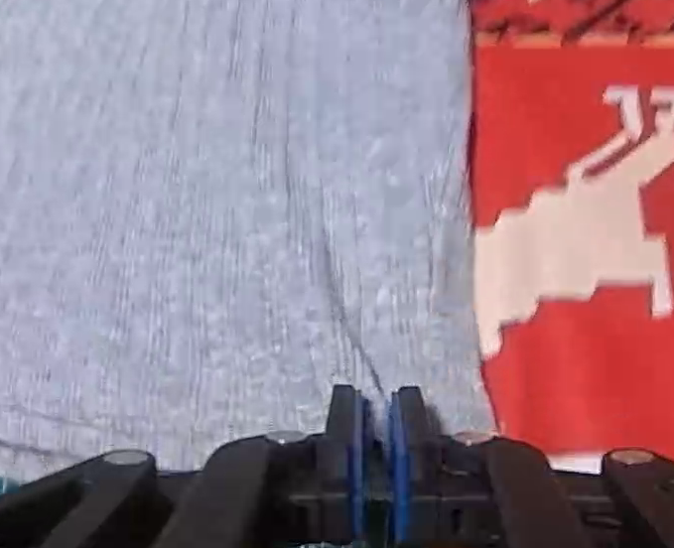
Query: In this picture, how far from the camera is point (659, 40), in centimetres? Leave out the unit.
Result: 23.8
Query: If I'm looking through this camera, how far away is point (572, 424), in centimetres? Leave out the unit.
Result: 18.4
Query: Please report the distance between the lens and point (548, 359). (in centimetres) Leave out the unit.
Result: 19.3
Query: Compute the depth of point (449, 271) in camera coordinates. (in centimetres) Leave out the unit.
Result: 20.4
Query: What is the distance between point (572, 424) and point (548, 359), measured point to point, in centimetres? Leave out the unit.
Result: 1.9
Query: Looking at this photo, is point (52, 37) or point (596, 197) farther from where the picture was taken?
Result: point (52, 37)
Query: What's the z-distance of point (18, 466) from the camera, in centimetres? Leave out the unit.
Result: 19.7
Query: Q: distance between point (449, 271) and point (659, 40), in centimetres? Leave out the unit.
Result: 12.2
